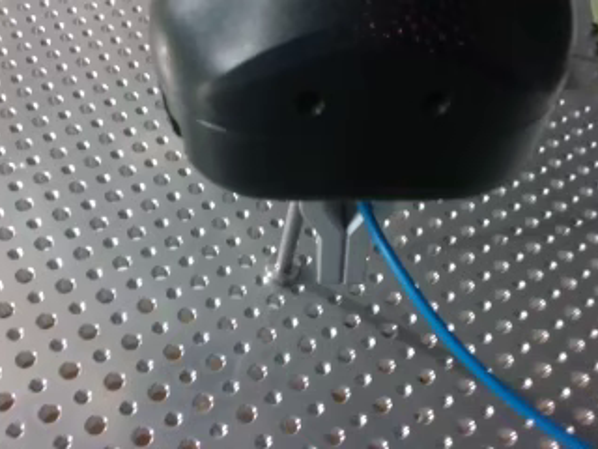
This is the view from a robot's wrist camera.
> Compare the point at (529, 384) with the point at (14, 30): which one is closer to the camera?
the point at (529, 384)
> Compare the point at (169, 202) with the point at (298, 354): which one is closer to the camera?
the point at (298, 354)
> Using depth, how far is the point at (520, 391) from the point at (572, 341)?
1.9 inches
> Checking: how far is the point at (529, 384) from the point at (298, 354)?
4.6 inches
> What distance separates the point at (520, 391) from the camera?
11.0 inches
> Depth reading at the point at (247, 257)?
12.0 inches
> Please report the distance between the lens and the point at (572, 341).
11.9 inches
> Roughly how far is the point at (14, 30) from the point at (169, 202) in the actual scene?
7.0 inches
